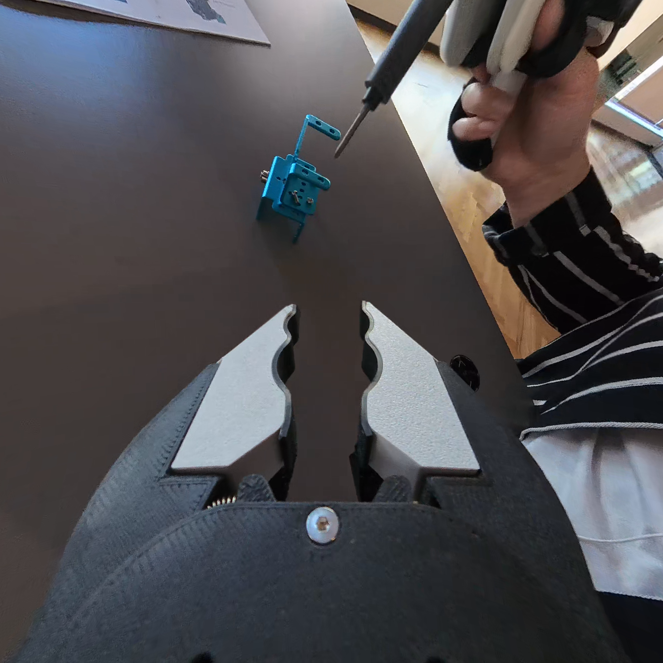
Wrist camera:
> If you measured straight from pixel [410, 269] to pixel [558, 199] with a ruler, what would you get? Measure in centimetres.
13.7
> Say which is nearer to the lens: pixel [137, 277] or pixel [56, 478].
pixel [56, 478]
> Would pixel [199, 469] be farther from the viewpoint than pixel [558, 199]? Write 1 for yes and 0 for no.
0
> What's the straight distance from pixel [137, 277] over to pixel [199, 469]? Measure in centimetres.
14.1
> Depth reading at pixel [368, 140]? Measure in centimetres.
30.3
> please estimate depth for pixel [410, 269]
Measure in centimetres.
26.1
